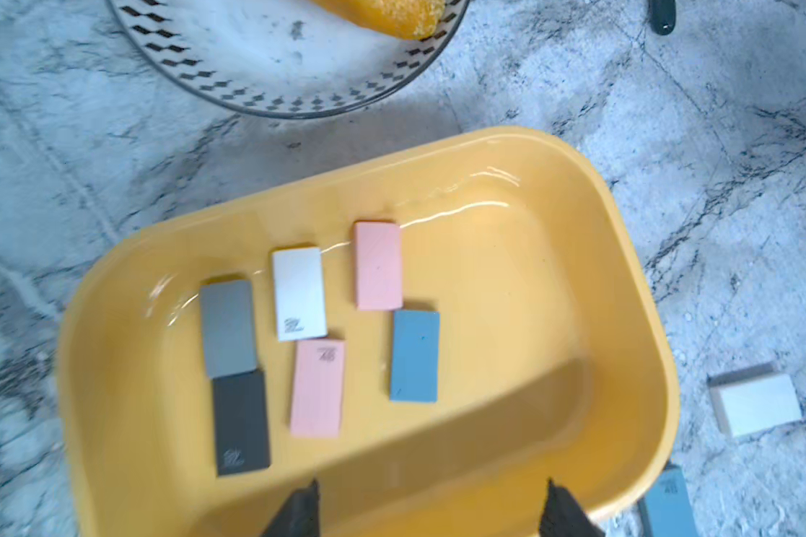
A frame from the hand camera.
Measured along the approach axis, the fingertips are short of the patterned-rim plate located at column 134, row 11 by 21.1 cm.
Pointing the fingers straight at the patterned-rim plate located at column 134, row 11 calls for a shift of 14.9 cm to the left and 7.3 cm up.
